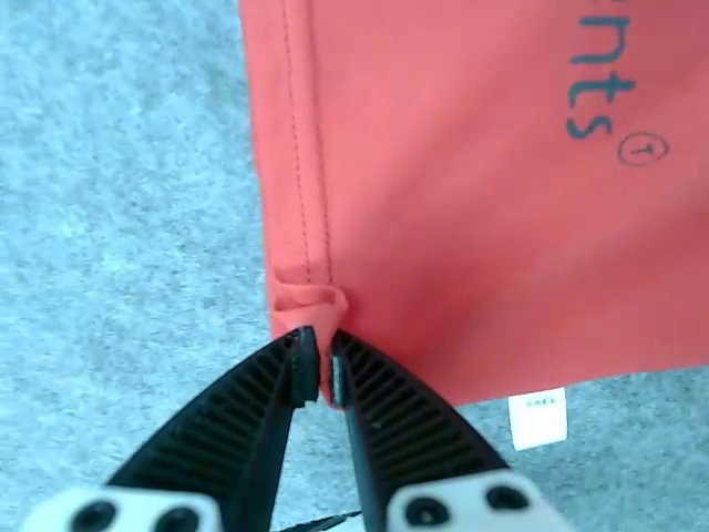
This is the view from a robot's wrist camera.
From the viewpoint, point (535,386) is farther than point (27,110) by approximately 27 millimeters.
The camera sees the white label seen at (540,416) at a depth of 195 millimeters.
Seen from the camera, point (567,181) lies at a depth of 141 millimeters.
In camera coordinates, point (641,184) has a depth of 142 millimeters.
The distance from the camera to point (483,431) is 199 millimeters.
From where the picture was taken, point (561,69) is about 129 millimeters away.
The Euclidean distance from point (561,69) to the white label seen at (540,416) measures 129 millimeters.
